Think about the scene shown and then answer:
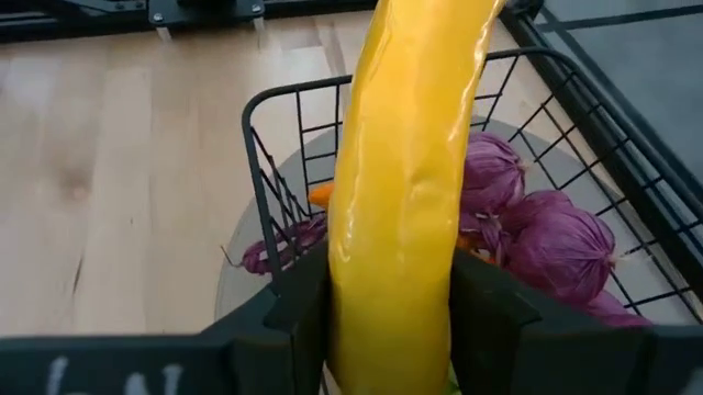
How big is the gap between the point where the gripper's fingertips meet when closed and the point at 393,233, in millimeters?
32

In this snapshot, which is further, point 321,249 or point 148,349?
point 321,249

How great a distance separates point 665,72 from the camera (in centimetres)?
154.9

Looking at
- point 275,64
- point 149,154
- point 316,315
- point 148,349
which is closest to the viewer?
point 148,349

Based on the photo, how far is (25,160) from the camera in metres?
0.313

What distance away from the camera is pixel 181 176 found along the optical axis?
31.7cm

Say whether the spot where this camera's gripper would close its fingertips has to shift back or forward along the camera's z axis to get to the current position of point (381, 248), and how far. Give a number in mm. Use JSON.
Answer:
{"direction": "back", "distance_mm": 30}

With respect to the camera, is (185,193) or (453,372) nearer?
(453,372)

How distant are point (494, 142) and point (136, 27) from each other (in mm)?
411

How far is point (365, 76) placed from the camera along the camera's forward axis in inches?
3.25

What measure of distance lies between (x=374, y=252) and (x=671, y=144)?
1.760 m

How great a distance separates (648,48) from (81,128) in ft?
7.145

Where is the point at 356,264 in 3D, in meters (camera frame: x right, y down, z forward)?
(0.001, 0.015, 0.080)

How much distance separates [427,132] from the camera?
0.079 m

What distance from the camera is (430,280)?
3.16 inches

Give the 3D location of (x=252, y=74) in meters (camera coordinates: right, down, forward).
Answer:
(-0.108, -0.133, 0.382)

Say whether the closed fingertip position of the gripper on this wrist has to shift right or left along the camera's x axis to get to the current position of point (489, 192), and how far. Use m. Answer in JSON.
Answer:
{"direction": "right", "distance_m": 0.068}

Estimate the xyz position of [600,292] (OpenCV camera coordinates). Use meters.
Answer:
(0.127, 0.049, 0.181)

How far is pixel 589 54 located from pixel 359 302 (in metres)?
1.965

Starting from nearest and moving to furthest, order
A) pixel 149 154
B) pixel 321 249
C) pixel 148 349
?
pixel 148 349 → pixel 321 249 → pixel 149 154

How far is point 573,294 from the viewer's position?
6.87 inches

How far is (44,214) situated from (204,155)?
0.441 ft

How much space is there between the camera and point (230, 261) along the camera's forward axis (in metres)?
0.281

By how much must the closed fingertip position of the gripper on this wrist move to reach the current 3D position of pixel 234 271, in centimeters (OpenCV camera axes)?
(-10.3, 3.9, 16.9)

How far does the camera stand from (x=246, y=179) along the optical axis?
32.0cm

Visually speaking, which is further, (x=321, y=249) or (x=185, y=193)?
(x=185, y=193)

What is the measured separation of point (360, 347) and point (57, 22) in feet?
1.589
